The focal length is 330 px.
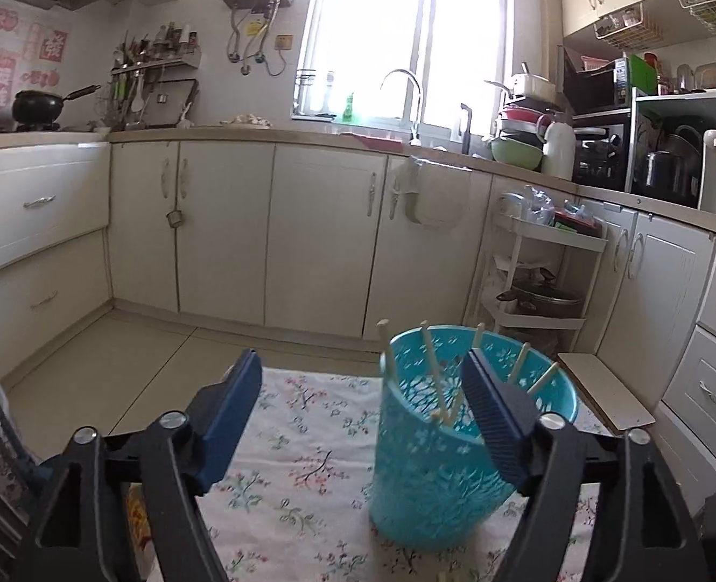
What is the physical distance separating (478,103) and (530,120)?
0.440 m

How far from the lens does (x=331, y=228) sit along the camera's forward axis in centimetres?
108.4

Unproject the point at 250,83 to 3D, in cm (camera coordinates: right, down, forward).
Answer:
(-54.3, -102.5, 135.5)

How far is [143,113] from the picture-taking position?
1.227m

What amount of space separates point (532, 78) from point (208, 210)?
1497mm

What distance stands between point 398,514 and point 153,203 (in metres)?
1.251

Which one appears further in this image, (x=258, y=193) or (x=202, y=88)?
(x=202, y=88)

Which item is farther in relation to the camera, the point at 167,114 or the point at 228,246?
the point at 167,114

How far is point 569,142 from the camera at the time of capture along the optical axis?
3.302ft

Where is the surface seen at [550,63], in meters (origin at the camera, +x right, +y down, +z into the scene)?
(1.051, -1.204, 1.243)

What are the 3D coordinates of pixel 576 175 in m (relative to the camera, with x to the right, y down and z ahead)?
(0.939, -0.476, 1.126)

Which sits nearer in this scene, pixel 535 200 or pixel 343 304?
pixel 535 200

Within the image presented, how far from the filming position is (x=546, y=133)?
1061 millimetres

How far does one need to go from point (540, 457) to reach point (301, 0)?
6.319 ft

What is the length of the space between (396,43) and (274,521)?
6.106 ft

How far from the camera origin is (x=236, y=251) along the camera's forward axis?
1.114 meters

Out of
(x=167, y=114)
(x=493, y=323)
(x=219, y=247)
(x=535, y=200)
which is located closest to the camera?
(x=535, y=200)

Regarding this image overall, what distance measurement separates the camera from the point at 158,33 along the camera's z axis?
1139 millimetres

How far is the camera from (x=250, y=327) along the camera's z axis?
4.042ft

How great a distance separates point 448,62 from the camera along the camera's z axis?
1.381 m

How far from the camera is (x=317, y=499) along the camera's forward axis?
24.6 cm

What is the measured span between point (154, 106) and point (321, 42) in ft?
2.997

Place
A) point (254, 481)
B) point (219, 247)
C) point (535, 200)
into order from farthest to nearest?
point (219, 247)
point (535, 200)
point (254, 481)
